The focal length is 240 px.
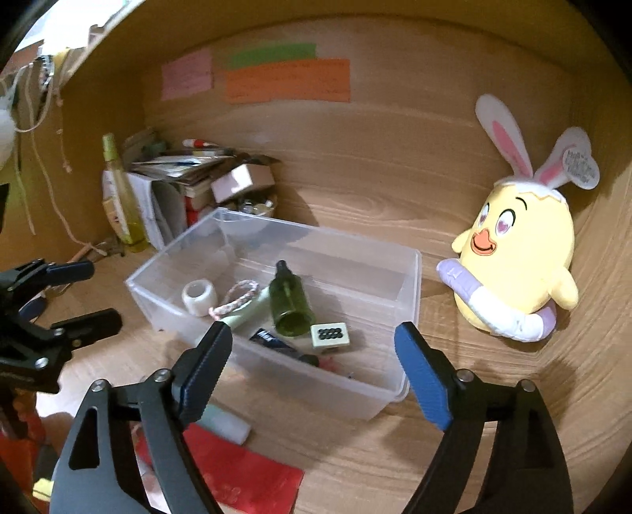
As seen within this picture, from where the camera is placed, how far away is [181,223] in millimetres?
353

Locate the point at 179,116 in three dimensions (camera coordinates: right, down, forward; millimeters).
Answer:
(-265, -294, 373)

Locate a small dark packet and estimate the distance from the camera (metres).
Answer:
[271,337], 0.231 metres

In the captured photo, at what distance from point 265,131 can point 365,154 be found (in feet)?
0.535

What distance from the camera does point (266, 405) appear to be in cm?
18.6

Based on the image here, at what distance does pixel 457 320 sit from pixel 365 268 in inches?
5.31

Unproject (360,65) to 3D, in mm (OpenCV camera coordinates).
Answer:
(64, -256, 237)

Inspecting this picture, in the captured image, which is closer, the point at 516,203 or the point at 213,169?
the point at 516,203

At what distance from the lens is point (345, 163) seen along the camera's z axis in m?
0.331

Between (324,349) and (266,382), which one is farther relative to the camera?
(324,349)

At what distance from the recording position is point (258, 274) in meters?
0.323

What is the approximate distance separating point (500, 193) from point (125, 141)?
1.937 feet

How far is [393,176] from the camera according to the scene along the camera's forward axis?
31.5 cm

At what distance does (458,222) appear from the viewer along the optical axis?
310 mm

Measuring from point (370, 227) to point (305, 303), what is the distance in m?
0.197

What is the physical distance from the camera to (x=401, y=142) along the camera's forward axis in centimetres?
28.3

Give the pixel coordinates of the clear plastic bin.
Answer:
(410, 316)

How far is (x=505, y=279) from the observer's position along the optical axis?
0.174m
